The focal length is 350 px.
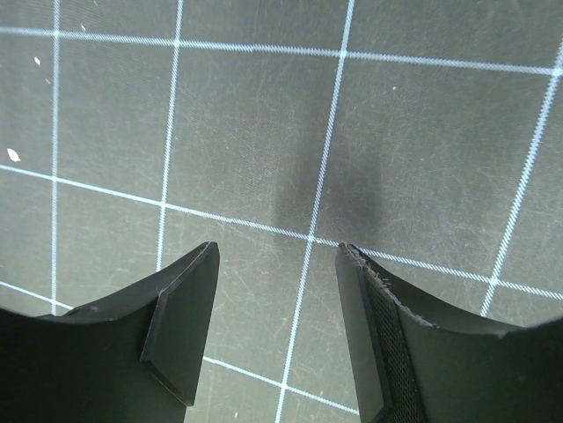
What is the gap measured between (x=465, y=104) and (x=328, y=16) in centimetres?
8.9

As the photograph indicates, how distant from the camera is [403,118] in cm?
18.8

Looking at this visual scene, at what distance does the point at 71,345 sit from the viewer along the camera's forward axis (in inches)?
1.92

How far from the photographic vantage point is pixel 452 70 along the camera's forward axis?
0.581 feet

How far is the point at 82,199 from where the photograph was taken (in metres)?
0.269

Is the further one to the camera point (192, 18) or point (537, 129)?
point (192, 18)

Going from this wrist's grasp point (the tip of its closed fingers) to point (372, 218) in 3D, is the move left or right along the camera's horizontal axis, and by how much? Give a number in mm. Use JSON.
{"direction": "right", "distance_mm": 55}

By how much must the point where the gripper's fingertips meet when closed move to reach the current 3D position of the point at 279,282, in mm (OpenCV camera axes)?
(0, 29, 78)

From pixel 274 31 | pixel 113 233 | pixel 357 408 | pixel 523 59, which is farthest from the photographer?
pixel 113 233

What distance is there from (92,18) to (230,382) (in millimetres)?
278

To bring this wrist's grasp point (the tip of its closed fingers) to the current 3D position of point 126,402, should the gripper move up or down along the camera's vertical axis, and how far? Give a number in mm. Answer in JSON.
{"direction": "down", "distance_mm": 21}

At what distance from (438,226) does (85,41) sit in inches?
10.56

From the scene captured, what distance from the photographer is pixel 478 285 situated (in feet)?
0.621

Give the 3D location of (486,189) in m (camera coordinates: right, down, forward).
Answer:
(0.108, -0.012, 0.181)

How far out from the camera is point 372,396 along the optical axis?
95mm

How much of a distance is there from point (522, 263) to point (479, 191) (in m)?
0.044

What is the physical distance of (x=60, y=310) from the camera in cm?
29.7

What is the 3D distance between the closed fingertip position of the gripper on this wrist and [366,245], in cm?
7.7

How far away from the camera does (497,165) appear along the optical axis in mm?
177

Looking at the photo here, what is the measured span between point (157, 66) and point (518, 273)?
9.91 inches

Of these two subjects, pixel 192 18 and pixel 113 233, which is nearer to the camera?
pixel 192 18

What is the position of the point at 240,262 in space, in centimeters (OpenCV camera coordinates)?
(-2.9, 3.4, 23.3)

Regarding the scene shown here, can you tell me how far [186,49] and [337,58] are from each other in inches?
3.91

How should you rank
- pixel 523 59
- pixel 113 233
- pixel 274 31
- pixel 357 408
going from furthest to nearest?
pixel 113 233 → pixel 357 408 → pixel 274 31 → pixel 523 59

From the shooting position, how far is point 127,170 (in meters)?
0.251

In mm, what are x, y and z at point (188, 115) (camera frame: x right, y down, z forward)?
(-63, -64, 228)

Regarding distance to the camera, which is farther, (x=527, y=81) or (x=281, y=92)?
(x=281, y=92)
